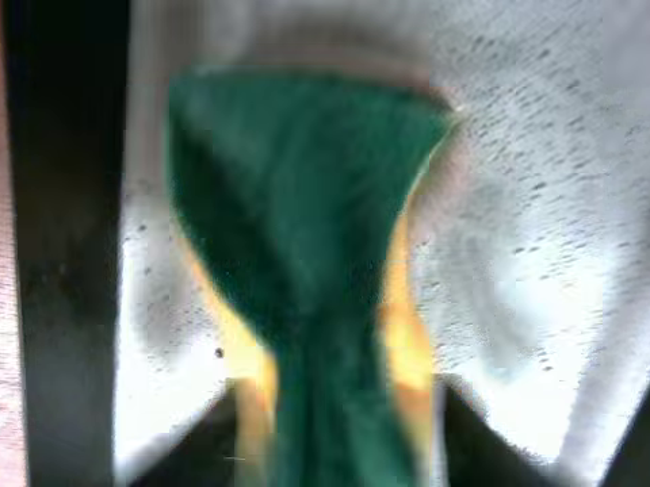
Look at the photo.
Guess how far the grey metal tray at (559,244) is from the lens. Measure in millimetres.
132 mm
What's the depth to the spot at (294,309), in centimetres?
11.9 cm
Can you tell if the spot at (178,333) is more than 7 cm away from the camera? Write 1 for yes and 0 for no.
1
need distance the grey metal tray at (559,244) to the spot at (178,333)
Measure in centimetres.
12.7 cm
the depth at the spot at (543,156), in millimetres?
125 mm
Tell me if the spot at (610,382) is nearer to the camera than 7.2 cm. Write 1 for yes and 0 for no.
0
